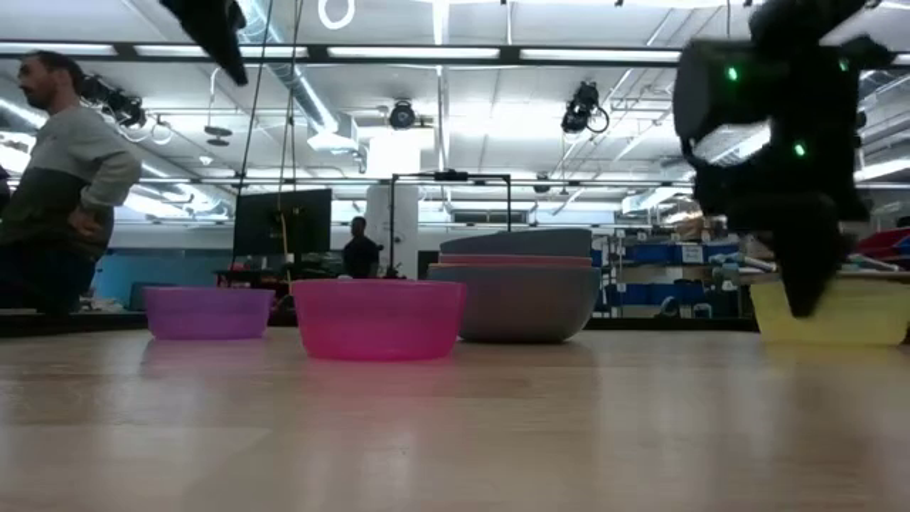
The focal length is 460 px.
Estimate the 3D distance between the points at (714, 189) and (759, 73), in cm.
9.4
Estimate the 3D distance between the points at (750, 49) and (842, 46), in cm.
6.2
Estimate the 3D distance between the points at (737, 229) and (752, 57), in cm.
13.0
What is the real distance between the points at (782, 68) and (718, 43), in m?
0.05
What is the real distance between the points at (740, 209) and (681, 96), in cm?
10.8
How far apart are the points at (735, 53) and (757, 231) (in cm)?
13.6
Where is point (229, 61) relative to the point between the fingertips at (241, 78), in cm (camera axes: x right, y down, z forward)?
0.0, -0.7, -2.2
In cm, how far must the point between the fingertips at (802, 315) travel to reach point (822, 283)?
3.6
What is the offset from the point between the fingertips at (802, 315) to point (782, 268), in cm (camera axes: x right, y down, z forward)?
-2.2, -3.9, -0.7
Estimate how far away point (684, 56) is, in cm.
37.5
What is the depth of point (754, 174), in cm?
38.1
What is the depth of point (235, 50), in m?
0.42
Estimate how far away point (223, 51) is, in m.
0.42
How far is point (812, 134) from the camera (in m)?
0.35
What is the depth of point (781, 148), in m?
0.37
